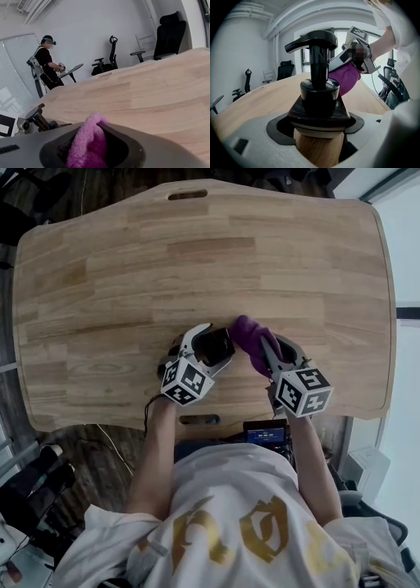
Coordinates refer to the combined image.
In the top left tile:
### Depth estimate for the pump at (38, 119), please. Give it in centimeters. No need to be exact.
11 centimeters

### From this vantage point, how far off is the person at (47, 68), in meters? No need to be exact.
1.24 meters

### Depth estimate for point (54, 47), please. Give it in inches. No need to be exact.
88 inches

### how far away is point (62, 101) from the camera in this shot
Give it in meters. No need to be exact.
0.44 meters

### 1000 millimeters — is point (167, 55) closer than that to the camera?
yes

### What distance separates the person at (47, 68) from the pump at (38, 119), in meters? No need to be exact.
1.46 meters

